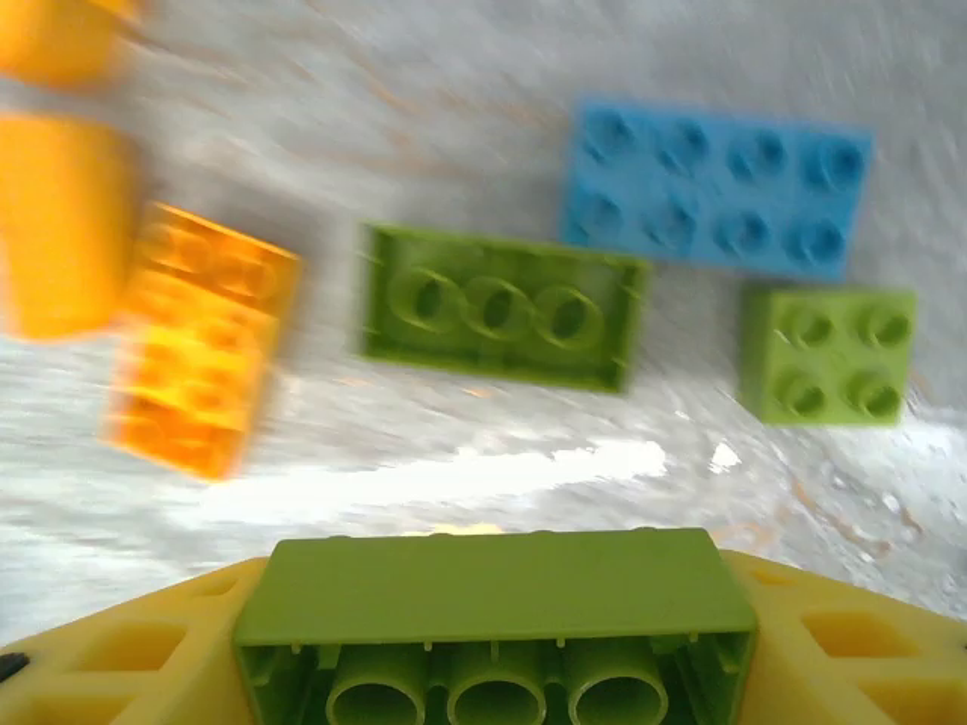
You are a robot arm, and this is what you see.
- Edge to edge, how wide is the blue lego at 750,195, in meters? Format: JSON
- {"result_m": 0.031}
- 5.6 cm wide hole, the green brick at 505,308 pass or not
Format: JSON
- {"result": true}
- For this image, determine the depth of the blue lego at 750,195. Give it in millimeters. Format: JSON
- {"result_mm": 126}
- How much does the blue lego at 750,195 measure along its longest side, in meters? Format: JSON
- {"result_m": 0.062}
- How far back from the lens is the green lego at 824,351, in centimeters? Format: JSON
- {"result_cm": 13.2}
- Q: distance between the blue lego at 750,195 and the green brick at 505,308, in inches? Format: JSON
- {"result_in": 2.3}
